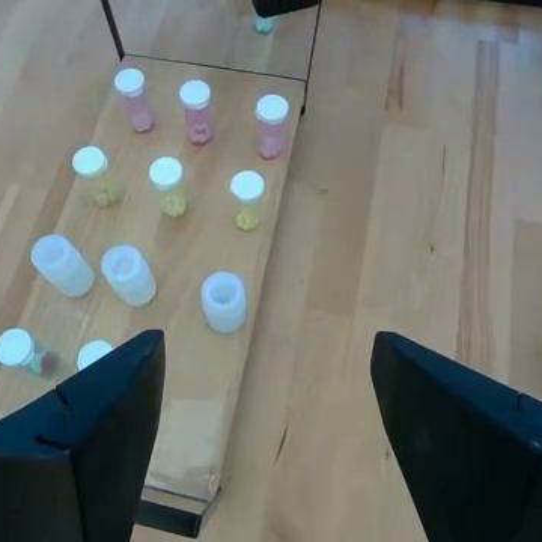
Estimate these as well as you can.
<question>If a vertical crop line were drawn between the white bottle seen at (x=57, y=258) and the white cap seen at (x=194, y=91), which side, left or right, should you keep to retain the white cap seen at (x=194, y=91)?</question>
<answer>right</answer>
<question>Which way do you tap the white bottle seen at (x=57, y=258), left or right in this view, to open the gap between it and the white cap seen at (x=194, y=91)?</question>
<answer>left</answer>
